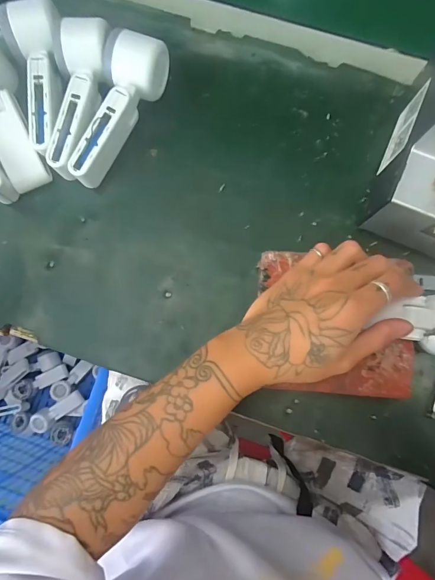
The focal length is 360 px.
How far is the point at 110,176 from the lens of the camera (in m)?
0.40

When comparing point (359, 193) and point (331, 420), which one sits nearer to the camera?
point (331, 420)

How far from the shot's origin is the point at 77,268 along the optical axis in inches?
15.27

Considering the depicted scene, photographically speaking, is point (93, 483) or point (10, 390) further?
point (10, 390)

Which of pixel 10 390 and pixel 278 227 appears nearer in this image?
pixel 278 227

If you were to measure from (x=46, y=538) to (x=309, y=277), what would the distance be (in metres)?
0.28

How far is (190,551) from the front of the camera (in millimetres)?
360

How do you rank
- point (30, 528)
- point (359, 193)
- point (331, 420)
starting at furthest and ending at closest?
point (359, 193), point (331, 420), point (30, 528)

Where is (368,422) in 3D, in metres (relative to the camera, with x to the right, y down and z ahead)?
(0.152, 0.134, 0.360)

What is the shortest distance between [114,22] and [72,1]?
0.173ft

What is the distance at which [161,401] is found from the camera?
290 millimetres

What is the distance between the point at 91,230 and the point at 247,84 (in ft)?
0.81

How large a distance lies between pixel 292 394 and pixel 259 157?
0.859 feet

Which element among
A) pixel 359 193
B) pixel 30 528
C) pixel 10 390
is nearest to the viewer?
pixel 30 528

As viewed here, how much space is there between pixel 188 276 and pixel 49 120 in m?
0.21

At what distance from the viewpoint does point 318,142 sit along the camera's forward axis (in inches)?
15.91

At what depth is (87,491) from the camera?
0.27 meters

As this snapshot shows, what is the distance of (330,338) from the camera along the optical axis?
0.882 feet

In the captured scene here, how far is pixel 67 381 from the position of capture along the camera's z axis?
3.421ft

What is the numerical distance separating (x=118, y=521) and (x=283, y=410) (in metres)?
0.18

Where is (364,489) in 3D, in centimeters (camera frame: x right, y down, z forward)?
(20.4, 27.6, 49.5)

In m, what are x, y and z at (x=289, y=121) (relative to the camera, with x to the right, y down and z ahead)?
(0.083, -0.194, 0.411)

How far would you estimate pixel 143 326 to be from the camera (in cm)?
37.8
